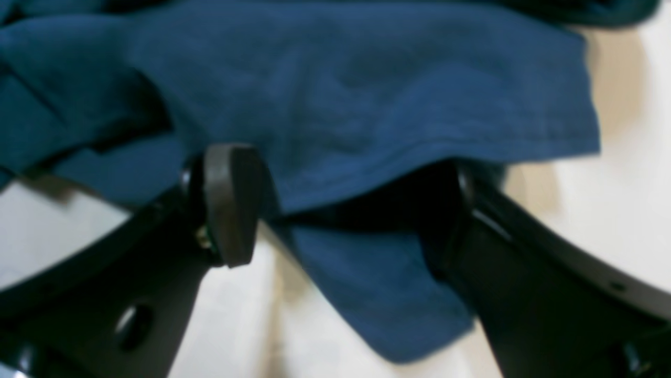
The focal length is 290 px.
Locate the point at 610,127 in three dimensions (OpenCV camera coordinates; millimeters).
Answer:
(129, -29, 133)

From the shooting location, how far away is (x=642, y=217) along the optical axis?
0.13 meters

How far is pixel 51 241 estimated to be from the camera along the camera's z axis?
150 mm

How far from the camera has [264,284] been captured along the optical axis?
0.14 m

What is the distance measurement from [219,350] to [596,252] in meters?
0.19

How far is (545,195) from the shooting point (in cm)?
13.5

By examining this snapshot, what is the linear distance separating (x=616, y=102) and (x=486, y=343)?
0.13m

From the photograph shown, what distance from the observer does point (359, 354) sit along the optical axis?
138 millimetres

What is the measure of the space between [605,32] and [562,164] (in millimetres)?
67

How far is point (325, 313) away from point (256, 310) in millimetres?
35

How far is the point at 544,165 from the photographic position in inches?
5.32

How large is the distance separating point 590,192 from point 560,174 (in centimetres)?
1.6

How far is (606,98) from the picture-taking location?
0.13m

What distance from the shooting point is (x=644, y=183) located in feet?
0.43

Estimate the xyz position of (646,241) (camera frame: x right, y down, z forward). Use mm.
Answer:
(143, 24, 130)

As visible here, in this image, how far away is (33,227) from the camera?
0.495 ft

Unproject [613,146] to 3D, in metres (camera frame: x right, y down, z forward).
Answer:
(0.130, -0.020, 0.133)

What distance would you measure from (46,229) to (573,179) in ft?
0.88
